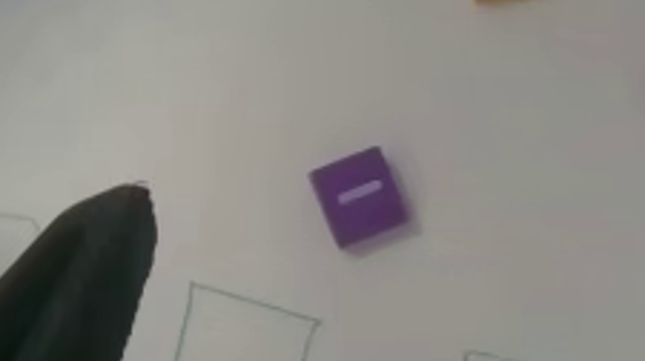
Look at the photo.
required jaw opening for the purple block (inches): 1.1
